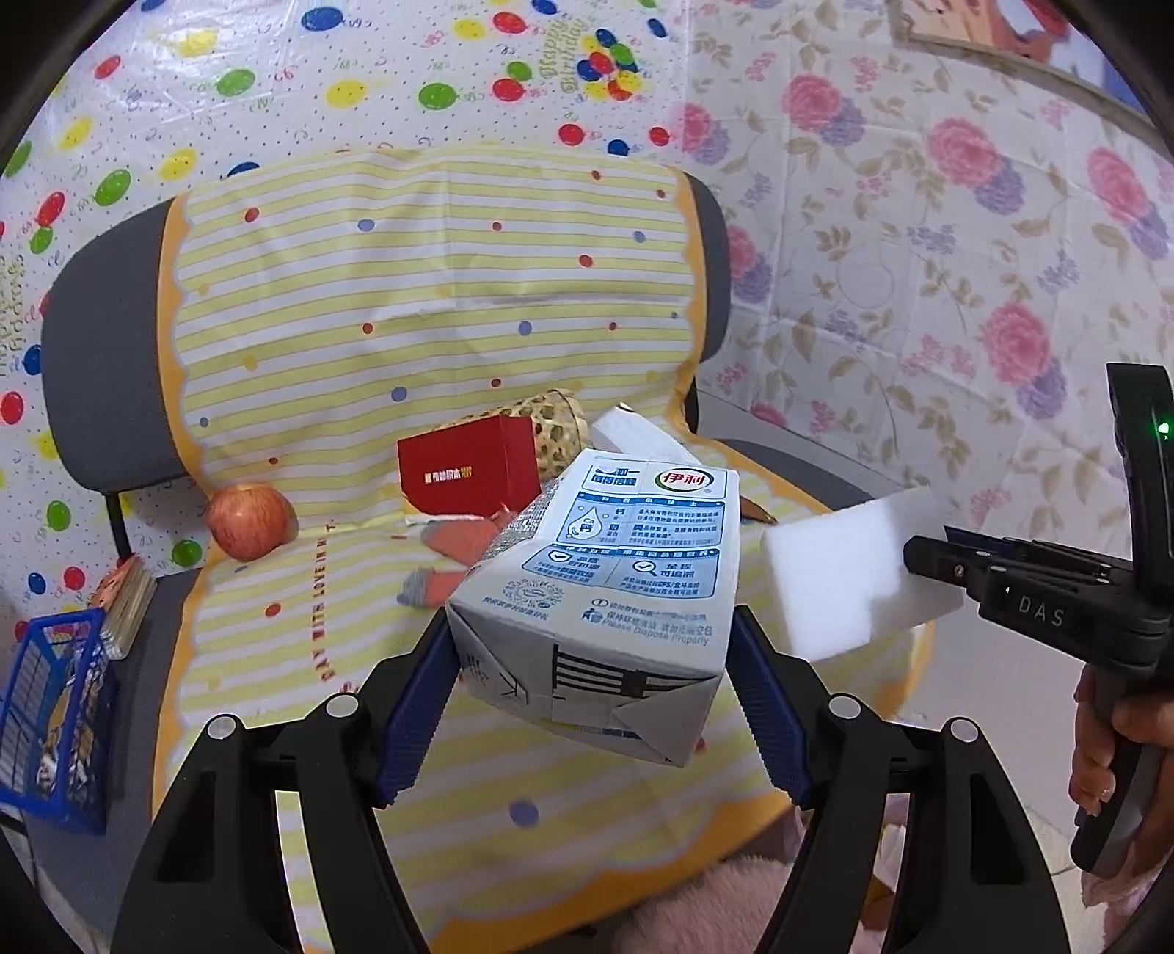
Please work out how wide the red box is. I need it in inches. 2.9
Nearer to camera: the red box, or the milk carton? milk carton
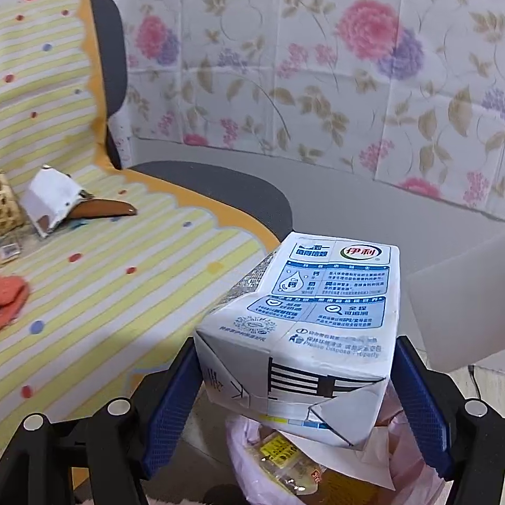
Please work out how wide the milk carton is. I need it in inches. 2.4
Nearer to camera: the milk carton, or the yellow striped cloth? milk carton
